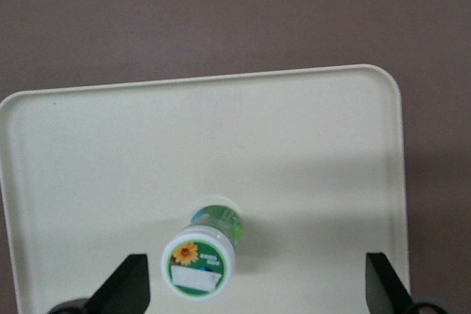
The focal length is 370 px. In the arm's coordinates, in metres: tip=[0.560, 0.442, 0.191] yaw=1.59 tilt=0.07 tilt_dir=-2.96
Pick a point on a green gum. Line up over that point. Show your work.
Green gum: pixel (202, 257)
Where the gripper would land: (275, 171)
Gap right in the picture ≈ -0.053 m
Gap up in the picture ≈ -0.050 m
Picture right, in the arm's axes = (cos(yaw), sin(yaw)) = (cos(1.59), sin(1.59)) = (-0.019, 1.000)
Picture up, in the arm's axes = (-sin(yaw), cos(yaw)) = (-1.000, -0.019)
Move = gap right · picture right + gap up · picture up = -0.053 · (-0.019, 1.000) + (-0.050) · (-1.000, -0.019) = (0.051, -0.052) m
Target = tip + move = (0.560, 0.442) + (0.051, -0.052) = (0.611, 0.390) m
Length of the move = √(0.051² + (-0.052)²) = 0.073 m
Already lined up (within 0.02 m)? 0.073 ≥ 0.02, so no
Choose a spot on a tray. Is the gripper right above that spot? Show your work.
Tray: pixel (97, 157)
Where the gripper would land: (275, 171)
Gap right in the picture ≈ -0.171 m
Gap up in the picture ≈ 0.018 m
Picture right, in the arm's axes = (cos(yaw), sin(yaw)) = (cos(1.59), sin(1.59)) = (-0.019, 1.000)
Picture up, in the arm's axes = (-sin(yaw), cos(yaw)) = (-1.000, -0.019)
Move = gap right · picture right + gap up · picture up = -0.171 · (-0.019, 1.000) + 0.018 · (-1.000, -0.019) = (-0.015, -0.171) m
Target = tip + move = (0.560, 0.442) + (-0.015, -0.171) = (0.545, 0.271) m
Length of the move = √((-0.015)² + (-0.171)²) = 0.172 m
Lined up (within 0.02 m)? 0.172 ≥ 0.02, so no
